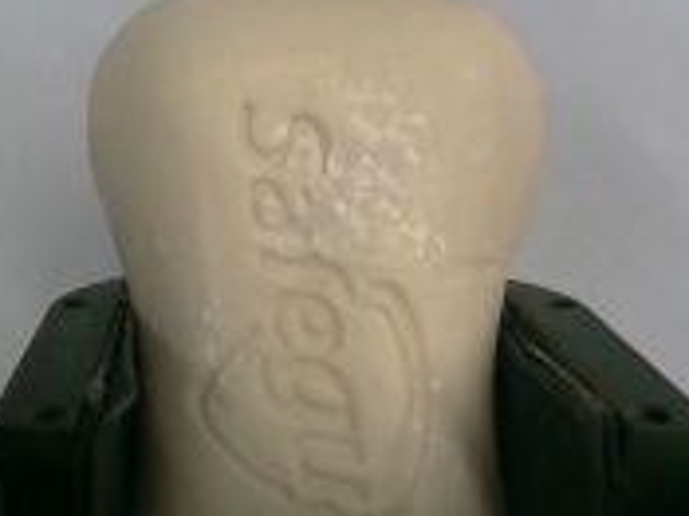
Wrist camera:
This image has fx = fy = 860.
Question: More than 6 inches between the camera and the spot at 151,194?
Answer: no

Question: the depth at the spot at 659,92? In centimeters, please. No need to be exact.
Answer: 20 centimeters or so.

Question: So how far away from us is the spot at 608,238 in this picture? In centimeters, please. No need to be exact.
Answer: Around 19 centimeters.

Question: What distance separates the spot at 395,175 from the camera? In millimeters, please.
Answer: Its depth is about 81 millimeters.

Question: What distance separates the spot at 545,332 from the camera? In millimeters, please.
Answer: I'd estimate 89 millimeters.

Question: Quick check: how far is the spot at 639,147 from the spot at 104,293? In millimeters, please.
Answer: Estimated: 139 millimeters.

